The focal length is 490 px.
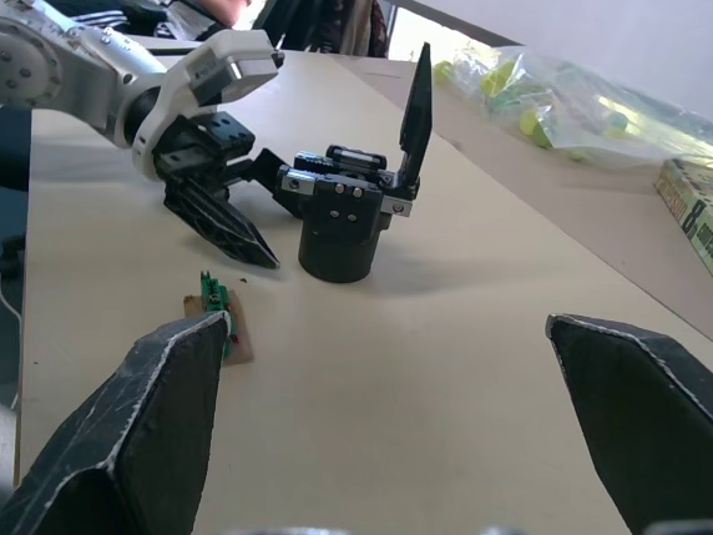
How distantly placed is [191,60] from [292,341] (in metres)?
0.17

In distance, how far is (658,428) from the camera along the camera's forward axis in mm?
69

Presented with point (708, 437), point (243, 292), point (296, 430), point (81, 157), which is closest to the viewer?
point (708, 437)

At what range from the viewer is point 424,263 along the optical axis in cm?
31.3

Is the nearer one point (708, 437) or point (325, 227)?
point (708, 437)

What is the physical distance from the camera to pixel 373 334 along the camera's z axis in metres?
0.25

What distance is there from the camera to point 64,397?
0.646 ft

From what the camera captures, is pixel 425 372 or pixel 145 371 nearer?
pixel 145 371

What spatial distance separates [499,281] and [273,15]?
1012 millimetres

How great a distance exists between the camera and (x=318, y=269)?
284mm

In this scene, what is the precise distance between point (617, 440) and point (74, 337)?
22.4 centimetres

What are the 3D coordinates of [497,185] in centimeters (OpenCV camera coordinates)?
(12.9, -7.5, 44.5)

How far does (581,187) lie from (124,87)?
405mm

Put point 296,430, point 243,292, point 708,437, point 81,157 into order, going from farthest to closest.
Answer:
point 81,157 → point 243,292 → point 296,430 → point 708,437

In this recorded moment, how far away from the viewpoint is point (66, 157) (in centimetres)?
35.4

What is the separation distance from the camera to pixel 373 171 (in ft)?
0.89

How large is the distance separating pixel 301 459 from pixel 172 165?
18.1 centimetres

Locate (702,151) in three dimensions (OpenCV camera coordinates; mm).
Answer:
(380, -127, 529)

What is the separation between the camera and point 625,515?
0.08 m

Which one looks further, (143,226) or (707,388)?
(143,226)

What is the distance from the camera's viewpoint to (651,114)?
63.0 cm

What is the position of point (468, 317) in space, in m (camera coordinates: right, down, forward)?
(0.063, 0.028, 0.274)

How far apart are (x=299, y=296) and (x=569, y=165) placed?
0.39 metres
